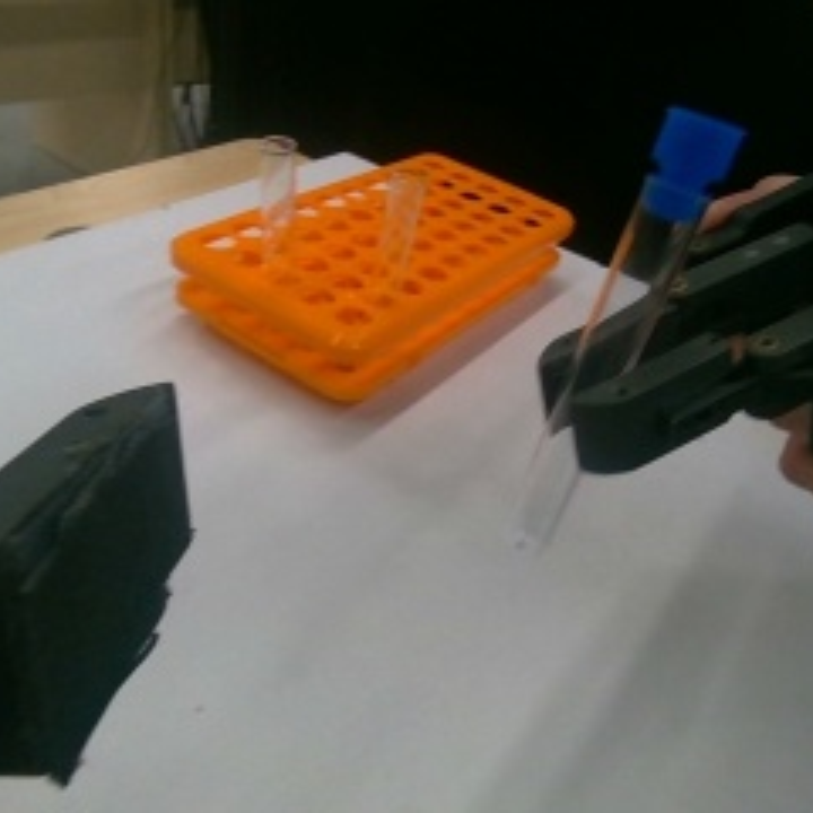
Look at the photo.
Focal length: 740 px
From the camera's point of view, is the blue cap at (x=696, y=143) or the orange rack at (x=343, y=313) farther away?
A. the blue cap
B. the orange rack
B
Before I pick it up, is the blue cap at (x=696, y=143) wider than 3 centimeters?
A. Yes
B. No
B
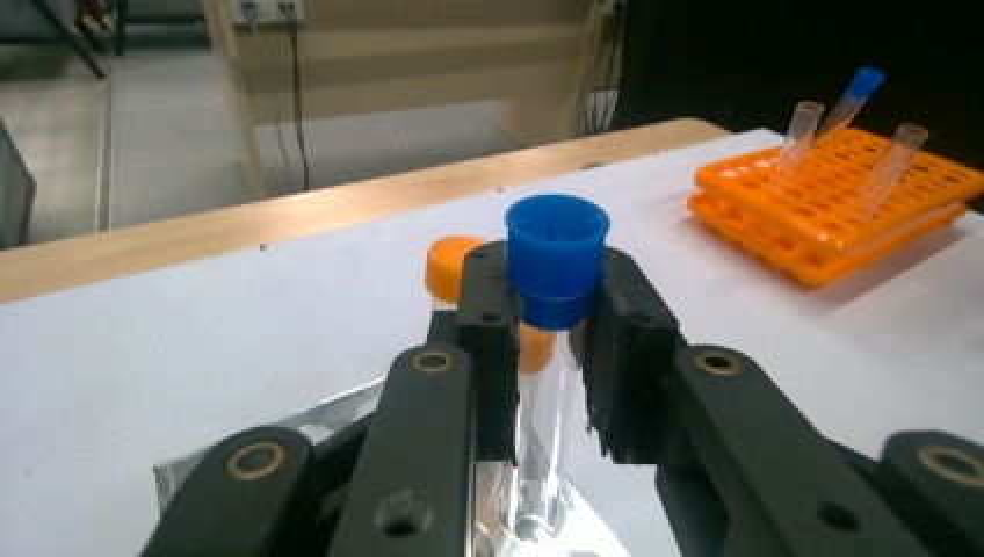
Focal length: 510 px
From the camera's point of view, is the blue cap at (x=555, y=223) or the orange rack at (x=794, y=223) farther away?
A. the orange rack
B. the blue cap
A
